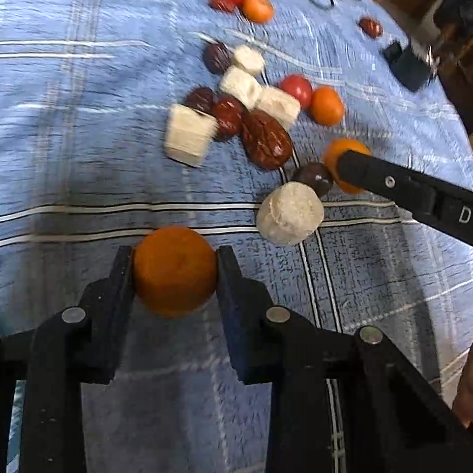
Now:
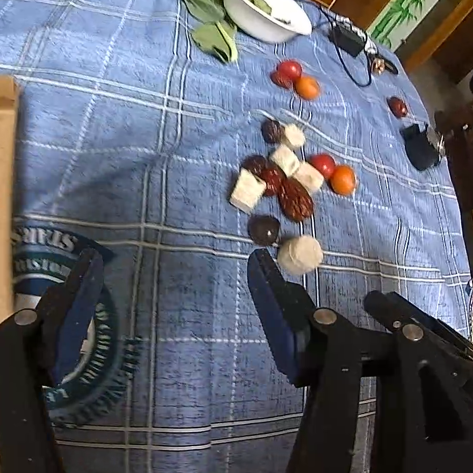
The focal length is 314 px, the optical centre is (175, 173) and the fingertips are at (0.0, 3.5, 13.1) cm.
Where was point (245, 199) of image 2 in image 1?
[190, 146]
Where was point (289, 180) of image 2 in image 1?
[251, 112]
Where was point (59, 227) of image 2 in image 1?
out of view
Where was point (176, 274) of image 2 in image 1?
[96, 277]
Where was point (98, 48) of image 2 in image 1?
out of view
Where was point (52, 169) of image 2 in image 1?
out of view
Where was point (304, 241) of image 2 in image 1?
[291, 193]
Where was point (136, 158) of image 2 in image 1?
[23, 120]
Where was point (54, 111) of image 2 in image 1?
out of view
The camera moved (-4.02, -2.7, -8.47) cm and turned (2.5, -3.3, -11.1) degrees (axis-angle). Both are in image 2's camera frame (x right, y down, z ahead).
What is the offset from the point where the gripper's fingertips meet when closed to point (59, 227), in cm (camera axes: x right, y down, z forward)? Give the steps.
Match in image 1: out of view, so can't triangulate
Depth by eye ≈ 22.0 cm
Right of the camera ≈ -8.7 cm
Down from the camera ≈ 4.0 cm
From the fingertips = (right, down, depth) - fingertips = (-8.7, 4.0, 22.0) - (0.0, 3.5, 13.1) = (-8.7, 0.5, 8.9) cm
Between the fingers? no
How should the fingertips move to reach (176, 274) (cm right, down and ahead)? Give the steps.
Match in image 1: (96, 277)
Lens distortion: small
With the camera's turn undone = (96, 277) rotated by (-2.5, 3.3, 11.1) degrees = (94, 275)
Disparity in x = 94 - 176 = -82 px
Pixels from centre = 94 - 175 = -81 px
Depth = (focal length · move right - pixels from centre · move ahead) / disparity = (314 · (-4.02) - (-81) · (-8.47)) / (-82) = (-1262.28 - 686.07) / (-82) = -1948.35 / (-82) = 23.8 cm
Right of the camera ≈ 0.0 cm
Down from the camera ≈ 8.0 cm
From the fingertips = (right, down, depth) - fingertips = (0.0, 8.0, 23.8) - (0.0, 3.5, 13.1) = (0.0, 4.5, 10.7) cm
Between the fingers? no
